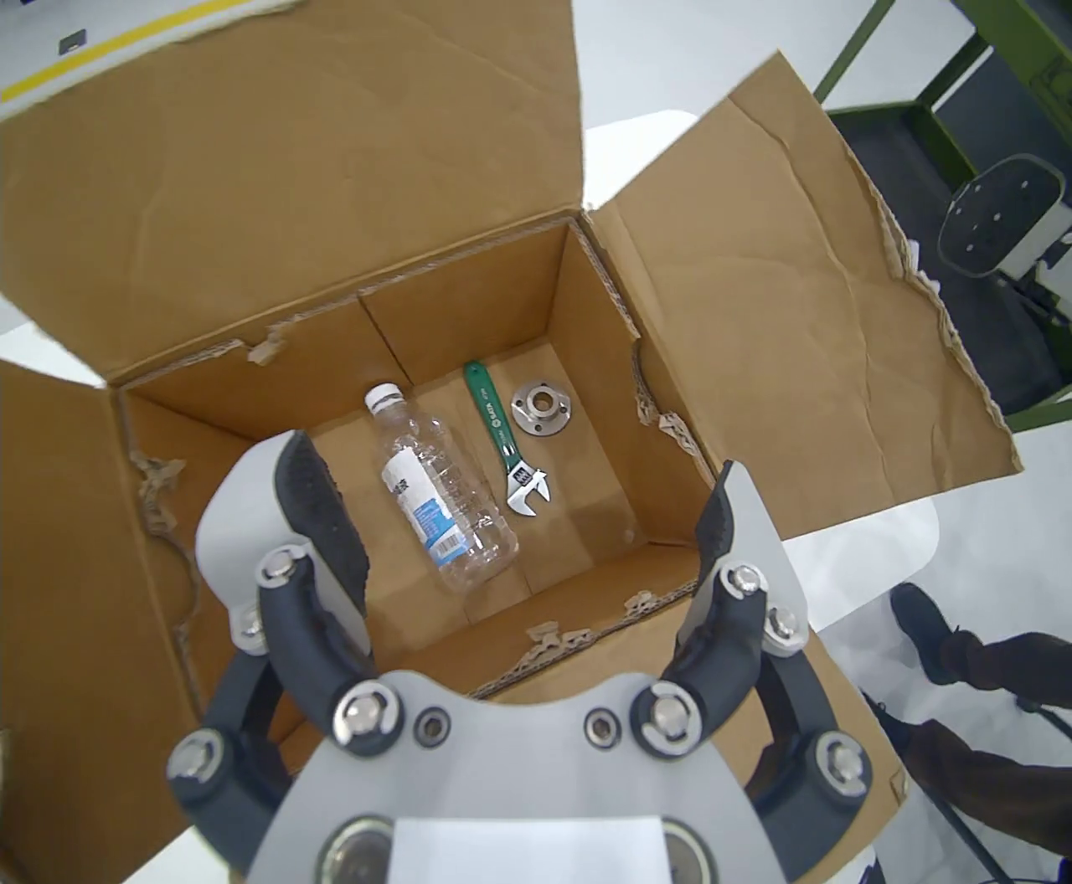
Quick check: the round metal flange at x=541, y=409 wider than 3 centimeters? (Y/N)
Y.
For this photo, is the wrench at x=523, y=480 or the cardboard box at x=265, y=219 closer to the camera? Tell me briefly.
Looks like the cardboard box.
